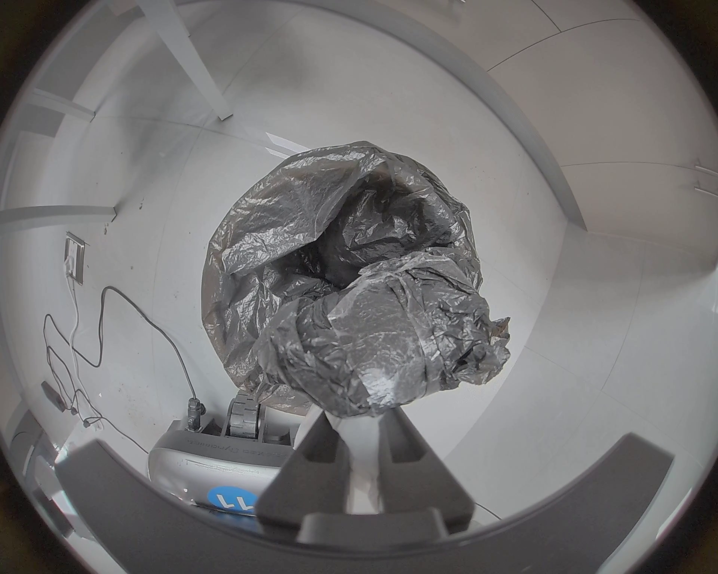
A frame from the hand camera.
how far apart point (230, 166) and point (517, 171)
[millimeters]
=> My estimate is 793 millimeters.
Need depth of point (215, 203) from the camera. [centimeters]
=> Somewhere near 29.4 centimeters.
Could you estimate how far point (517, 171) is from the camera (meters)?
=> It's about 0.458 meters away.
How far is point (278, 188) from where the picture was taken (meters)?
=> Depth: 0.112 meters.
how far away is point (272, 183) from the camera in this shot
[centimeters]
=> Roughly 11.0 centimeters from the viewpoint.
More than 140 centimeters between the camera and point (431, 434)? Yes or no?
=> No.
